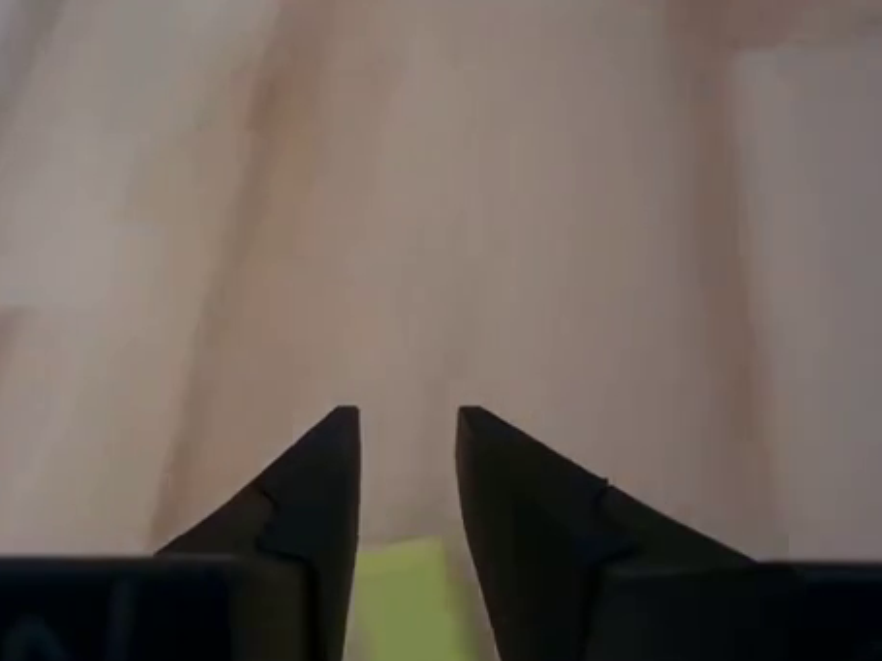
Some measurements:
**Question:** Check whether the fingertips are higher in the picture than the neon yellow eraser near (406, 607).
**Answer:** Yes.

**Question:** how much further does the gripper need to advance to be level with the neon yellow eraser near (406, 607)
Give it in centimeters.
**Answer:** That'd be 1.3 centimeters.

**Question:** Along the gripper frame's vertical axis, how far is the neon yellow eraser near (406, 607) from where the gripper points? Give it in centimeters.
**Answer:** It's 4.9 centimeters down.

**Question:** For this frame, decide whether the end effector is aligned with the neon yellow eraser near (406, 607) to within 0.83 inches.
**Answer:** No.

